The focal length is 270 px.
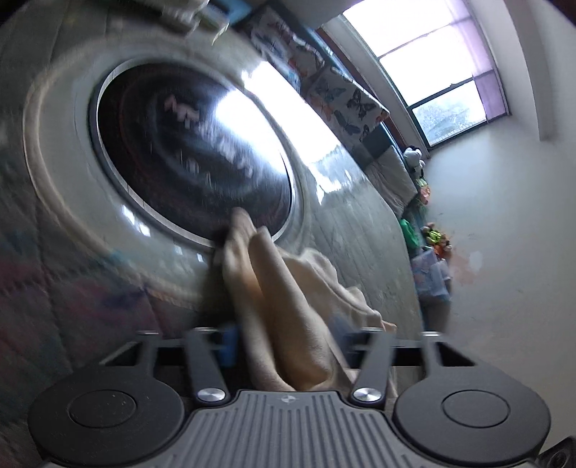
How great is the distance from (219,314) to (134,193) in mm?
98

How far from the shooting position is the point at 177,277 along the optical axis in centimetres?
15.6

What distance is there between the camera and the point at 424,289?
6.425 feet

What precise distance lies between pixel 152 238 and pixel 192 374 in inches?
4.23

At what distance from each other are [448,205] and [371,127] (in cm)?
126.9

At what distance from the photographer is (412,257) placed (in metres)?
2.199

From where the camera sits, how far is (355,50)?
2.003 metres

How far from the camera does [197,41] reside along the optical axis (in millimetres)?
277

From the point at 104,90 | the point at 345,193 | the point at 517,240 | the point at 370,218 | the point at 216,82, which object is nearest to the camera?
the point at 104,90

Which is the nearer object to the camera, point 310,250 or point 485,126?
point 310,250

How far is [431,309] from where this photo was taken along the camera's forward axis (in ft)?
6.784

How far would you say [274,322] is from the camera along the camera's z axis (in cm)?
15.4

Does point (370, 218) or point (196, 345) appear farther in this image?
point (370, 218)

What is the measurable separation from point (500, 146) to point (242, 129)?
330.4 centimetres

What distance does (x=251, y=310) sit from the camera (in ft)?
0.509

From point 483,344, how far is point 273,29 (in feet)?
8.940

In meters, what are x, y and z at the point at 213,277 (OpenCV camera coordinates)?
(-0.051, 0.017, 0.179)

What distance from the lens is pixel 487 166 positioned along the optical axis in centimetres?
222.0

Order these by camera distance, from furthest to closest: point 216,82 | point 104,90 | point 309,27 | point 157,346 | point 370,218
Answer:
point 309,27, point 370,218, point 216,82, point 104,90, point 157,346

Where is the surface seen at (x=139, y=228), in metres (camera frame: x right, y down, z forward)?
(-0.092, -0.015, 0.146)

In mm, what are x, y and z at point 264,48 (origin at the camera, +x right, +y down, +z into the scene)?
(-147, -1242, 1268)

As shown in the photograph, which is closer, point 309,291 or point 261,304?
point 261,304

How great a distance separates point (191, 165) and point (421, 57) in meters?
3.105
